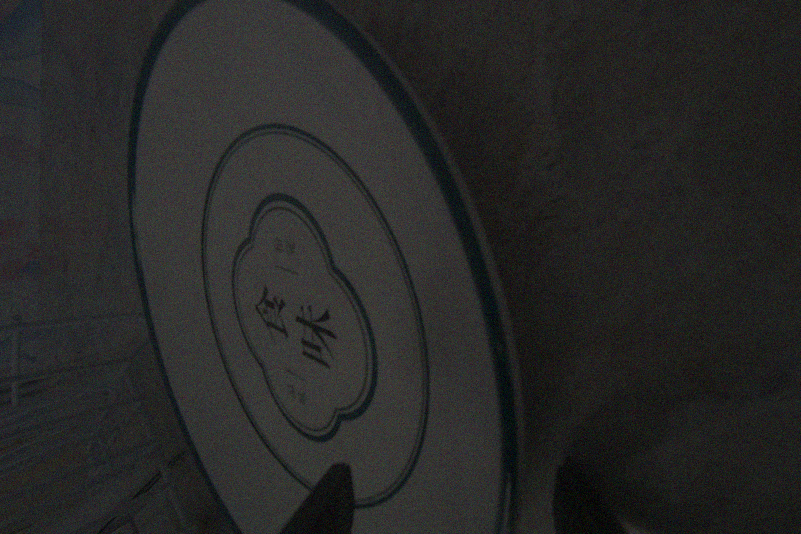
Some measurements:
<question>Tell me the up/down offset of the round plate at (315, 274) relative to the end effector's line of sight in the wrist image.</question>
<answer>23 mm up</answer>
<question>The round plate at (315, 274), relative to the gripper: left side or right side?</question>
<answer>left</answer>
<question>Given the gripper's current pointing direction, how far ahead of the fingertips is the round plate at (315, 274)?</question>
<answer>about 57 mm</answer>
